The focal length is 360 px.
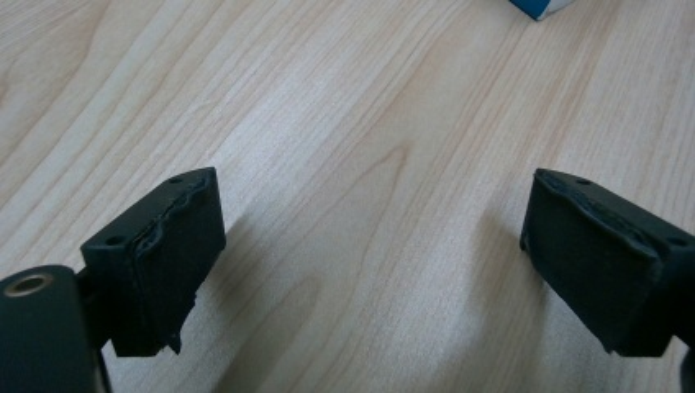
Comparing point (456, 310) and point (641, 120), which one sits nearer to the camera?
point (456, 310)

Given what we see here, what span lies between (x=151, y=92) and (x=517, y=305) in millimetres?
132

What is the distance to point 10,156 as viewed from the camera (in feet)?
0.36

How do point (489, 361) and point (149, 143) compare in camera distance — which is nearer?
point (489, 361)

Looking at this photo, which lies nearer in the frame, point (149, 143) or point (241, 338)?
point (241, 338)

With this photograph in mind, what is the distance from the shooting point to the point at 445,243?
0.10m

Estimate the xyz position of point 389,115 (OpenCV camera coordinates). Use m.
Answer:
(0.014, -0.027, 0.119)

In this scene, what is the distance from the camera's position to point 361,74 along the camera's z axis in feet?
0.41

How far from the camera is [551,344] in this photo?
0.296 ft

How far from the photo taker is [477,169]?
111mm

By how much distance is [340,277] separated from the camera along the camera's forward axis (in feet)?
0.32

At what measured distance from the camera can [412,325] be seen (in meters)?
0.09

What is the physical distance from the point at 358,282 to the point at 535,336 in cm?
4.8

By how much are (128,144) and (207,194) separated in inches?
2.01

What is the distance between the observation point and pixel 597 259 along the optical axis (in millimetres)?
68

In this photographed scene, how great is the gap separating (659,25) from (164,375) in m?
0.20

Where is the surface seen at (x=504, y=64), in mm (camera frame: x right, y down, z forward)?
(56, -48, 128)

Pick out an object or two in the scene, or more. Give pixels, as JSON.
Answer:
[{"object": "book", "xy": [541, 5]}]
